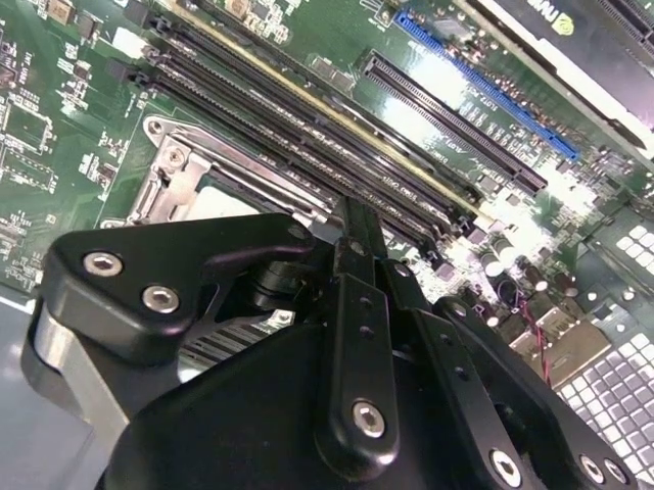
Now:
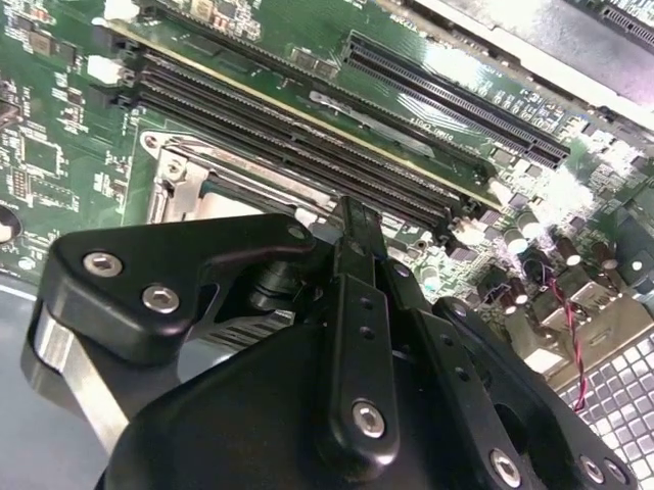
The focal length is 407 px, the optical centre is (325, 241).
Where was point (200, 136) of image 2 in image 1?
[208, 129]
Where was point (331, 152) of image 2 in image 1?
[336, 160]
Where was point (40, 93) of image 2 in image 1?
[43, 61]
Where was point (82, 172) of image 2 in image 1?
[69, 150]
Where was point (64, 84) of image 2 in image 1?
[74, 56]
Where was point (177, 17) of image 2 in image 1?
[211, 9]
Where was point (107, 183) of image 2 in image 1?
[95, 165]
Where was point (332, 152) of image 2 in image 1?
[337, 160]
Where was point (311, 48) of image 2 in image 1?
[332, 59]
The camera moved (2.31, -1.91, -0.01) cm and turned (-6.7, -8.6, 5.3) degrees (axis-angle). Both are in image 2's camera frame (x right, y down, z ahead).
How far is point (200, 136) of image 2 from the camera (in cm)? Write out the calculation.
Match in image 1: (208, 129)
Lens distortion: small
Corrected for the turn = (208, 129) rotated by (6.7, 8.6, -5.3) degrees = (257, 89)
Parallax in x = 257 - 200 = 57 px
Pixels from centre = 257 - 325 = -68 px
Depth = (focal length × move right - pixels from centre × move ahead) / parallax = (407 × 2.31 - (-68) × (-0.01)) / 57 = (940.17 - 0.68) / 57 = 939.49 / 57 = 16.5 cm
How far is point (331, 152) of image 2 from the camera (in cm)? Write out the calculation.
Match in image 1: (336, 160)
Lens distortion: small
Corrected for the turn = (336, 160) rotated by (6.7, 8.6, -5.3) degrees = (389, 104)
Parallax in x = 389 - 331 = 58 px
Pixels from centre = 389 - 325 = 64 px
Depth = (focal length × move right - pixels from centre × move ahead) / parallax = (407 × 2.31 - 64 × (-0.01)) / 58 = (940.17 - (-0.64)) / 58 = 940.81 / 58 = 16.2 cm
